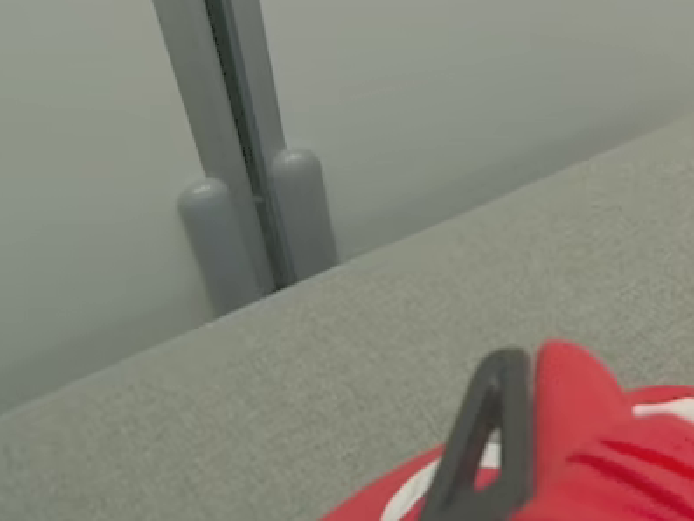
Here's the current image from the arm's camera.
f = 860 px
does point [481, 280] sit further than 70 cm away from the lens nope
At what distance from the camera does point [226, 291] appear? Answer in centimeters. 72.0
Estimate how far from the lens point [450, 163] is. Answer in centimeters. 75.4
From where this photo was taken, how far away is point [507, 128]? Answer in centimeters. 75.5
